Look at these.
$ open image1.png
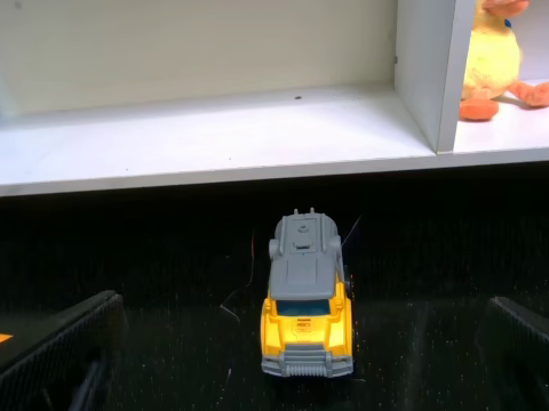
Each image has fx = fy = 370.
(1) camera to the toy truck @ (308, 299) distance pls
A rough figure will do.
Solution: 218 mm or so.
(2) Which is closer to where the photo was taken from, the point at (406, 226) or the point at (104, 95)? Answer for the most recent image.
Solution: Going with the point at (406, 226).
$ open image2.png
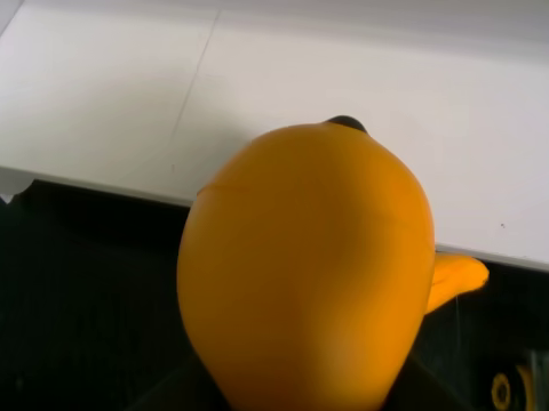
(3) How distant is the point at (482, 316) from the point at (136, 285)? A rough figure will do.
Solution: Estimated: 268 mm.
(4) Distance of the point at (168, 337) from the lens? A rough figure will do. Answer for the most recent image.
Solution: It's 282 mm away.
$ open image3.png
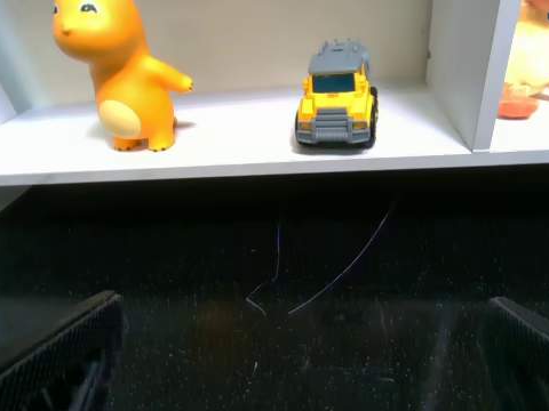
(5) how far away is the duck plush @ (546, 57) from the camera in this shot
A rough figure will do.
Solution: About 300 mm.
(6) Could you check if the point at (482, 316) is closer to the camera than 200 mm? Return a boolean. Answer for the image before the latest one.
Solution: False
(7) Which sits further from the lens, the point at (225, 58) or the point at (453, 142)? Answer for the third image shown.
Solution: It would be the point at (225, 58).
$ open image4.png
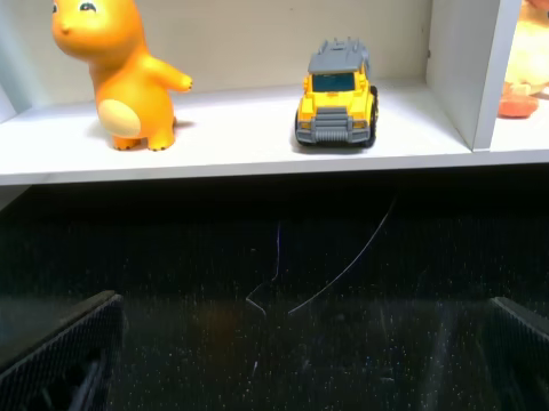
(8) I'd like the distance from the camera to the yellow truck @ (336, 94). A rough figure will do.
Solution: Depth: 293 mm.
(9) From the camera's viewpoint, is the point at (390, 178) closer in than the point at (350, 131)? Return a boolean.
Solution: False
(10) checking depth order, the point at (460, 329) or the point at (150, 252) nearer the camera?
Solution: Closer: the point at (460, 329)
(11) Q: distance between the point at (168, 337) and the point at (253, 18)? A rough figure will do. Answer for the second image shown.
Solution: Approximately 249 mm.
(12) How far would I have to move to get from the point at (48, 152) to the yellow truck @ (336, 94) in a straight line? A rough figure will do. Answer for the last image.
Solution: I'd say 291 mm.
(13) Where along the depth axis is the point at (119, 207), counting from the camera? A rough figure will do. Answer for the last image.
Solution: Roughly 459 mm.
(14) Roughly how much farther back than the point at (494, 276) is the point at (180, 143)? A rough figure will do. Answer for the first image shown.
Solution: Just about 58 mm.
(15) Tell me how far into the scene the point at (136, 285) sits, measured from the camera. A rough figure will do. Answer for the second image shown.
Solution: Somewhere near 301 mm.
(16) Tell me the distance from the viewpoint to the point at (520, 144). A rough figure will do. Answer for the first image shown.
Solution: It's about 288 mm away.
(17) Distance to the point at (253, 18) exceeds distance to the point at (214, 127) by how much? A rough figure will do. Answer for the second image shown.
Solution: 36 mm farther.
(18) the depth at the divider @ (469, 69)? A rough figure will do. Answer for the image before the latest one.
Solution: 283 mm or so.
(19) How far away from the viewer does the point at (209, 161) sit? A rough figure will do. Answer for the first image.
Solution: That's 321 mm.
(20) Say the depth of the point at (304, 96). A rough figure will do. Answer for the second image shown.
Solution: I'd estimate 244 mm.
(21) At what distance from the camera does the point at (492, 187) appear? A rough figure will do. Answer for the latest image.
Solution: 407 mm, roughly.
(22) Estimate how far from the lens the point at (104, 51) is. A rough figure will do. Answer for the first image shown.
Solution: Roughly 449 mm from the viewpoint.
